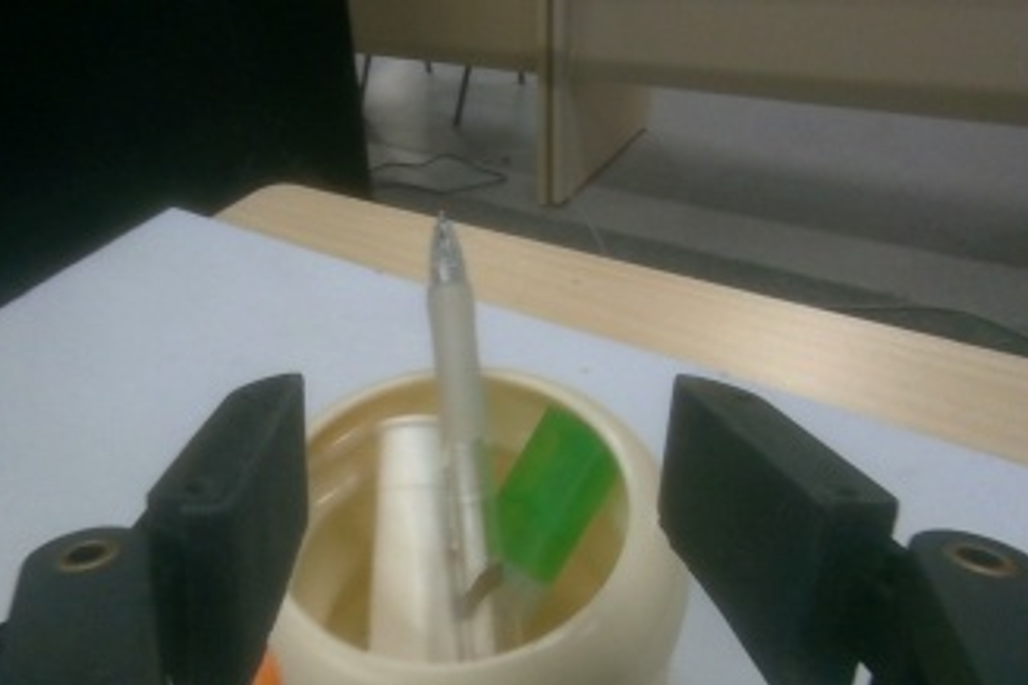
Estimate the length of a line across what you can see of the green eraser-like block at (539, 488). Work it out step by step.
Physical size ≈ 2.3 cm
Opposite edges: (510, 471), (588, 518)
Size in pixels = √((588 - 510)² + (518 - 471)²) = 91 px
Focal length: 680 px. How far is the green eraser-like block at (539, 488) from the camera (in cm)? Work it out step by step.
Distance = focal length × physical size / size in pixels = 680 × 2.3 / 91 = 17.2 cm
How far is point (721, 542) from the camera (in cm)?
8.4
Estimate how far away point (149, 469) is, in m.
0.303
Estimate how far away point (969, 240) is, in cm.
149.7
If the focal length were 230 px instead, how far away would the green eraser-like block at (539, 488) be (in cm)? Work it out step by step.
Distance = focal length × physical size / size in pixels = 230 × 2.3 / 91 = 5.8 cm
